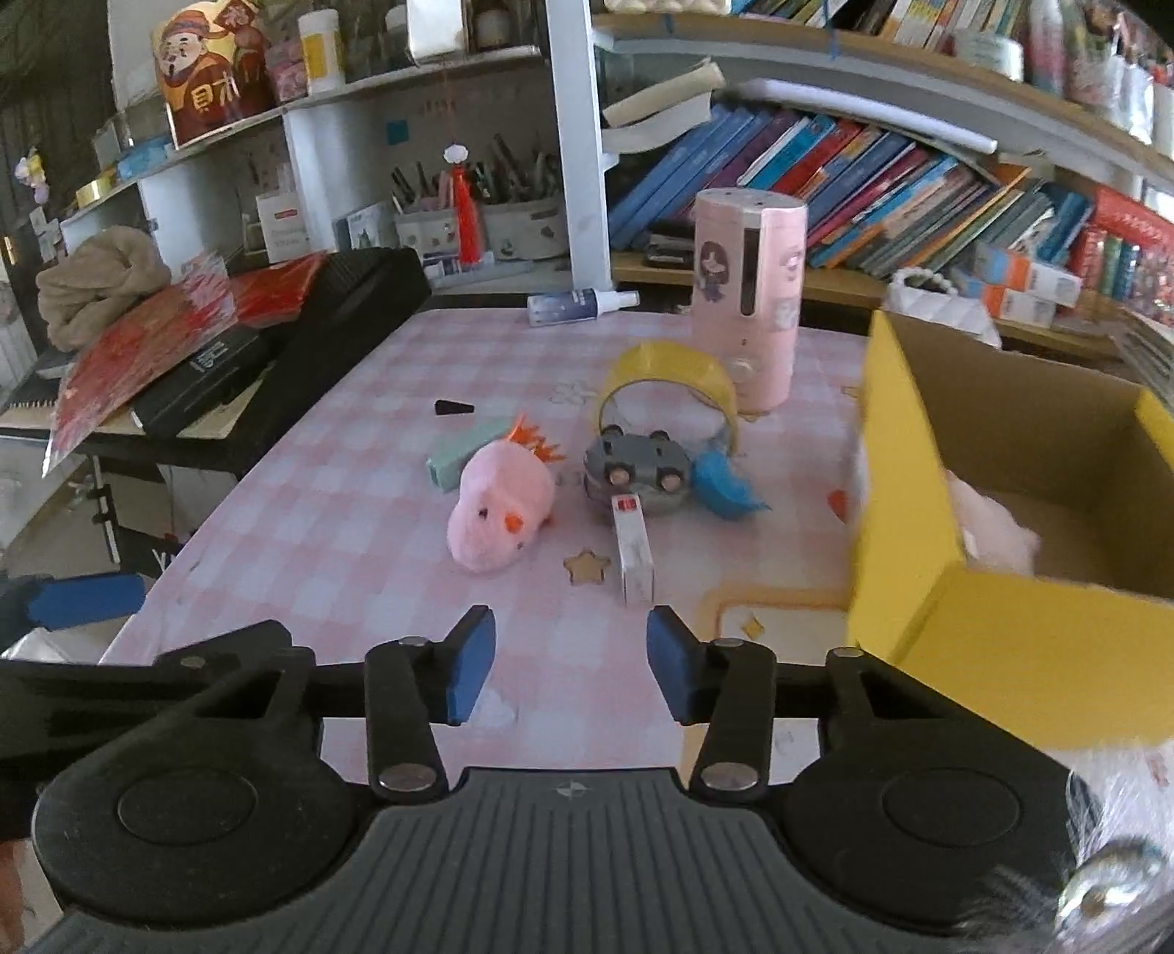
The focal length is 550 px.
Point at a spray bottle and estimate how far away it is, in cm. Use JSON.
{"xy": [580, 305], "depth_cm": 55.3}
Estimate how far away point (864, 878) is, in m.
0.037
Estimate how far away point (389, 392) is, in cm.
48.5
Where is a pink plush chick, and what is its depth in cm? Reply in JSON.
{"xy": [502, 514], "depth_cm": 29.1}
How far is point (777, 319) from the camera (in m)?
0.364
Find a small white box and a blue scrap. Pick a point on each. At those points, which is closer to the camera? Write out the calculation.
Small white box: pixel (635, 547), depth ≈ 27.6 cm
Blue scrap: pixel (723, 489), depth ≈ 30.9 cm
Compare the depths: 27.6 < 30.9
Closer to the camera: small white box
